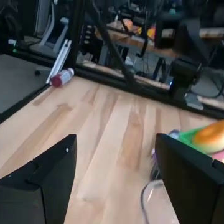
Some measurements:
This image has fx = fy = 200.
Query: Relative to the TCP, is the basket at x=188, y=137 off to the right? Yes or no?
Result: yes
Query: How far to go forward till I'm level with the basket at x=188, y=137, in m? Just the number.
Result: 0.260
